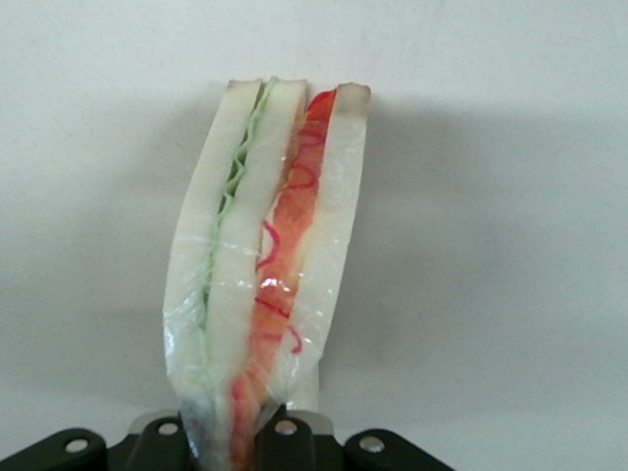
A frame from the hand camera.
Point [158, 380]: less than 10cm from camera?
no
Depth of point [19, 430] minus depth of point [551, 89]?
4.2cm
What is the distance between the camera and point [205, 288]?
12.8cm
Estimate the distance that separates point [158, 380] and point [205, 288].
11.7cm
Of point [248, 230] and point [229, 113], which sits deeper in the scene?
point [229, 113]
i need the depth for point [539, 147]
19.6cm
